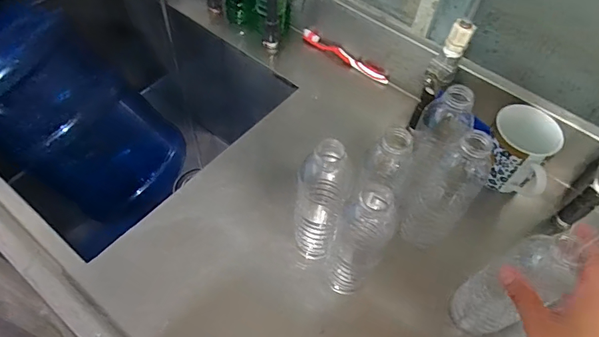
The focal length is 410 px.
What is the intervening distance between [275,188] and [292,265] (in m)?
0.117

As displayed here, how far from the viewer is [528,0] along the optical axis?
2.038ft

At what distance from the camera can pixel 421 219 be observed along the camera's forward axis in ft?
1.644

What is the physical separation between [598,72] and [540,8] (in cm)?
12.8

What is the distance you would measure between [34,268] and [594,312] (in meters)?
0.598

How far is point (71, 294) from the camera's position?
497mm

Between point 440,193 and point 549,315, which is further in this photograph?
point 440,193

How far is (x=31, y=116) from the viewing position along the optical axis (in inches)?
29.38

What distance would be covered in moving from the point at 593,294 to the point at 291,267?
0.334 metres

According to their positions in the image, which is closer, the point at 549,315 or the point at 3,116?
the point at 549,315

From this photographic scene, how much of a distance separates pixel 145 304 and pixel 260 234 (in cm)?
16.9

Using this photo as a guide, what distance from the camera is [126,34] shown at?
0.983m

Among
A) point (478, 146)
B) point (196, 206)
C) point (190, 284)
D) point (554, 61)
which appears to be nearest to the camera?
point (478, 146)

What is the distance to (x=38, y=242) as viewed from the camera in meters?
0.531

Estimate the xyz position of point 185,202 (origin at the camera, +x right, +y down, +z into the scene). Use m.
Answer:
(-0.159, 0.048, 0.576)

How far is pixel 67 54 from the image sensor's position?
2.898 ft

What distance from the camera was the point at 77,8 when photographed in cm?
86.4

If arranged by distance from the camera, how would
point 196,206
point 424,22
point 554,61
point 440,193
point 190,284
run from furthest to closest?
point 424,22 → point 554,61 → point 196,206 → point 190,284 → point 440,193

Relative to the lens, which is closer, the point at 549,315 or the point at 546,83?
the point at 549,315

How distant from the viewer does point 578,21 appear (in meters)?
0.604

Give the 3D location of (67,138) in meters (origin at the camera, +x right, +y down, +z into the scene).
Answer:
(-0.393, -0.050, 0.699)

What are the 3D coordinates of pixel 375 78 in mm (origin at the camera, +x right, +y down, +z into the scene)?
(137, -162, 744)

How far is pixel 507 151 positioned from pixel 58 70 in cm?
81.1
